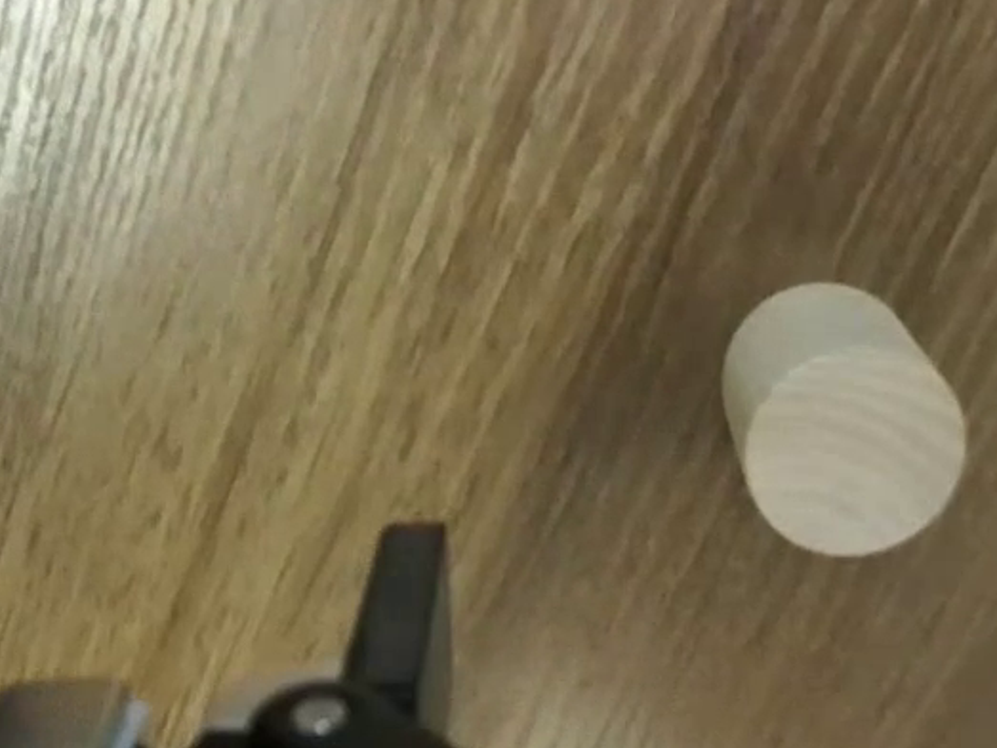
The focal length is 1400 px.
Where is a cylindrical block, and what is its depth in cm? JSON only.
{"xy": [835, 392], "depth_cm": 18.5}
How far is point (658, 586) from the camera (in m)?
0.227
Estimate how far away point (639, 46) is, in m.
0.198
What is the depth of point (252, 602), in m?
0.228
